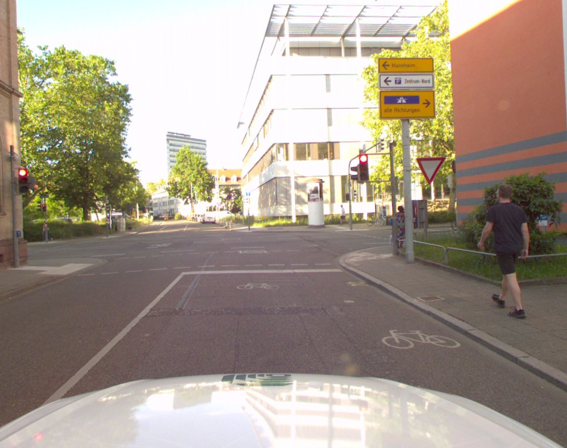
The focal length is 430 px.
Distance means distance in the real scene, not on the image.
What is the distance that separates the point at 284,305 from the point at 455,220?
6996mm

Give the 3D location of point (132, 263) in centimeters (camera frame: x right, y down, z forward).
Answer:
(-528, 135, 1440)

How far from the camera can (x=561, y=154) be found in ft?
41.5

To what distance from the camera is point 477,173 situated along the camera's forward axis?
16.4 metres

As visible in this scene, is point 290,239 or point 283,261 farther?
point 290,239

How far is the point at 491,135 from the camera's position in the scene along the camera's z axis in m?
15.5

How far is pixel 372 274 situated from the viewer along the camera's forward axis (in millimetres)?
10319

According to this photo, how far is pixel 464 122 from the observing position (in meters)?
17.0

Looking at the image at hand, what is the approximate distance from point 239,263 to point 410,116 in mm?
6358

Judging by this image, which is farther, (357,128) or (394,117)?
(357,128)

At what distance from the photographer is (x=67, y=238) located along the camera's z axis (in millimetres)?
33092

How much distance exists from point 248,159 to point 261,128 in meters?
22.1

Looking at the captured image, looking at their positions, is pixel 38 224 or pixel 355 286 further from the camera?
pixel 38 224

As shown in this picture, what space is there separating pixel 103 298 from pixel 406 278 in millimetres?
6300

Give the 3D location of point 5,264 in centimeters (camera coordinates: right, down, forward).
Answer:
(-888, 128, 1292)

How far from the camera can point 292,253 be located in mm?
15668

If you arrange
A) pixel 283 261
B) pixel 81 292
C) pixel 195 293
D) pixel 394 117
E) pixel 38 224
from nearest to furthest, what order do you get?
pixel 195 293 < pixel 81 292 < pixel 394 117 < pixel 283 261 < pixel 38 224

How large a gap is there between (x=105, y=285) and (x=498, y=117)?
13.6 m

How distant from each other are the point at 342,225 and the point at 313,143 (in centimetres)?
1306

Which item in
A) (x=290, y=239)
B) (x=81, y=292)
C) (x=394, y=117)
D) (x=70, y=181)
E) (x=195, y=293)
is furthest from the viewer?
(x=70, y=181)

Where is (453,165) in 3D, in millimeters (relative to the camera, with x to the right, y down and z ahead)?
(7320, -2519, 19196)

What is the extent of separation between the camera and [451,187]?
19.2m

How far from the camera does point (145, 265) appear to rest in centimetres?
1354
